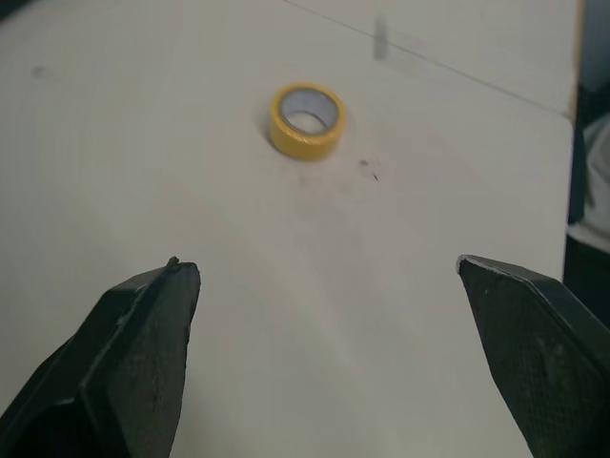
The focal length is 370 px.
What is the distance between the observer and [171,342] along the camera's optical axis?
0.077 metres

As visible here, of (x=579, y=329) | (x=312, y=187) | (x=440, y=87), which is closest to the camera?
(x=579, y=329)

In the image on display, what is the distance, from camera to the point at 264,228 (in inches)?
8.20

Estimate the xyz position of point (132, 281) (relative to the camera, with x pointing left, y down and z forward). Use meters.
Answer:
(0.038, 0.011, 0.081)

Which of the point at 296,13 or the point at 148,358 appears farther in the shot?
the point at 296,13

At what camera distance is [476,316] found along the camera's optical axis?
0.093m

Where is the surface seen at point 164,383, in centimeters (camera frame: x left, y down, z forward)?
(2.8, 2.9, 7.2)

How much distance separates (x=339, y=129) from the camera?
0.235m

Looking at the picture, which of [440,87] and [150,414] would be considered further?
[440,87]

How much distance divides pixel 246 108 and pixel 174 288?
0.186 meters

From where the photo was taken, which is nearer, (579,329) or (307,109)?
(579,329)

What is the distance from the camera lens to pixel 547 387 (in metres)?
0.065

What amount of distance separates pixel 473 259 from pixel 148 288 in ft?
0.255

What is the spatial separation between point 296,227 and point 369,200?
0.050 m

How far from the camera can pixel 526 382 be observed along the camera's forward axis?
2.80 inches

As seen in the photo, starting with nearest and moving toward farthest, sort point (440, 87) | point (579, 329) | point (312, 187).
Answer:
point (579, 329) → point (312, 187) → point (440, 87)

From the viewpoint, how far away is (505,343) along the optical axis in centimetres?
7.8

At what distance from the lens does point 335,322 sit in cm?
18.5

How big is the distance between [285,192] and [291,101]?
0.209ft

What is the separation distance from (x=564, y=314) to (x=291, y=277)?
0.469 feet

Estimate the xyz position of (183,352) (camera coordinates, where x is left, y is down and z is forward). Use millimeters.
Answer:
(28, 28, 86)

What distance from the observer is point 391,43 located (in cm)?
30.6
